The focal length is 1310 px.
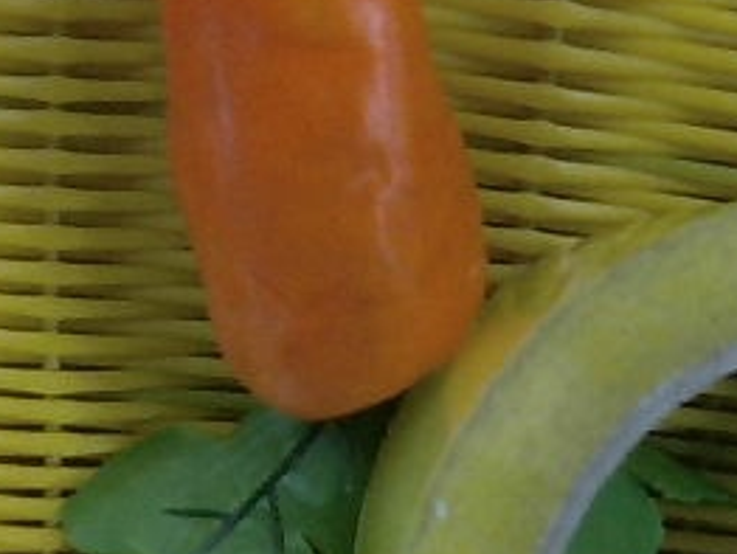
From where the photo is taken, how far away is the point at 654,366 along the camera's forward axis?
140 millimetres

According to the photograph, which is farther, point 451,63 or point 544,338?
point 451,63

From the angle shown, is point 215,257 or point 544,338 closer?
point 544,338

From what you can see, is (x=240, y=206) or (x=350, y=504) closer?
(x=240, y=206)

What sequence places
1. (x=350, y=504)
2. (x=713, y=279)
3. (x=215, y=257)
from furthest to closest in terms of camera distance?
1. (x=350, y=504)
2. (x=215, y=257)
3. (x=713, y=279)

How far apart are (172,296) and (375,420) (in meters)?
0.04

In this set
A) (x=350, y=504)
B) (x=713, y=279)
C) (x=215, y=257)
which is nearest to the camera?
(x=713, y=279)

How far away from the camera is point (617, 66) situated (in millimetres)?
188

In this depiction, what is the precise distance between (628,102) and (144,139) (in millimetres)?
70

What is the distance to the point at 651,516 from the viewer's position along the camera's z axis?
189 millimetres

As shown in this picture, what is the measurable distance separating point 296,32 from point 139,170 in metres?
0.05

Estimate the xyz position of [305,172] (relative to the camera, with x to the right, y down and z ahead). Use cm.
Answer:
(-0.7, -1.2, 15.4)

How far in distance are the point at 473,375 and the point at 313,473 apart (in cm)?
4.7

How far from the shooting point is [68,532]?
199mm

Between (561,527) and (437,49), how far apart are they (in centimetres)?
7.7

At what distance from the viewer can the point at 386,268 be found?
157mm

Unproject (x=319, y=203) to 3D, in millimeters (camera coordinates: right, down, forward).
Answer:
(-6, -8, 155)

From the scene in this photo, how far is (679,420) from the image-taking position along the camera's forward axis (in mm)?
204

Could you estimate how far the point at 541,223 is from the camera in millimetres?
196

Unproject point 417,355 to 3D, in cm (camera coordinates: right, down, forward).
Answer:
(0.6, 1.0, 16.2)

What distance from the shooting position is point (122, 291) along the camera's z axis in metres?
0.20

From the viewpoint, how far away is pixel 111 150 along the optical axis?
0.632 ft

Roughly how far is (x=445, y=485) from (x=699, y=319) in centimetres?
3.3
